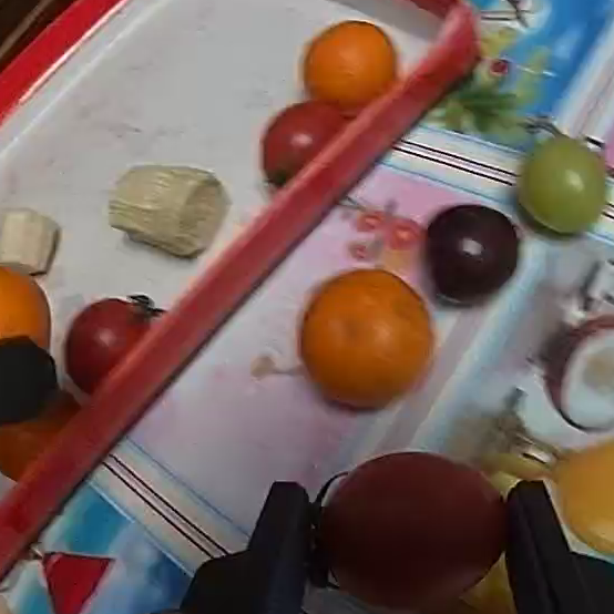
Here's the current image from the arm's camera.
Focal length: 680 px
Input: Comparing closeness to the camera, which of these claims is accurate: the dark red fruit at column 413, row 531 is nearer or the dark plum is nearer?
A) the dark plum is nearer B) the dark red fruit is nearer
Output: B)
Input: Moving the dark red fruit at column 413, row 531 and the dark plum only sideways so that one eclipses the other as seen from the camera, which gets eclipsed, the dark plum or the dark red fruit at column 413, row 531?
A) the dark red fruit B) the dark plum
Output: B)
Input: To centre the dark red fruit at column 413, row 531 in the shot, which way should the camera pan, left or right?
A) right B) left
Output: A)
Input: If you rotated this photo by 180 degrees, would the dark red fruit at column 413, row 531 be the lower of the two, compared with the dark plum?
A) no B) yes
Output: A)
Input: Pushing the dark red fruit at column 413, row 531 in a straight line until it touches the green grape at column 561, row 185: which way does the dark red fruit at column 413, row 531 travel in the camera's view, left or right?
A) left B) right
Output: B)
